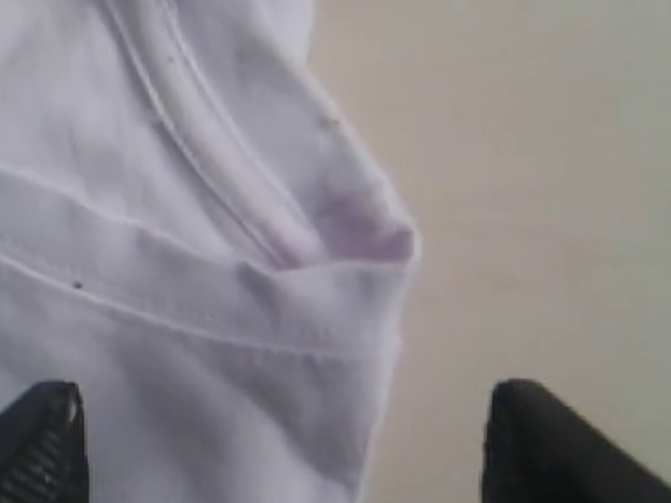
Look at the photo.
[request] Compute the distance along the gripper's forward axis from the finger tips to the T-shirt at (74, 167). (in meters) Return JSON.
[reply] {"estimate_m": 0.045}
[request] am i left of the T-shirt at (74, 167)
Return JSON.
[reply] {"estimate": false}
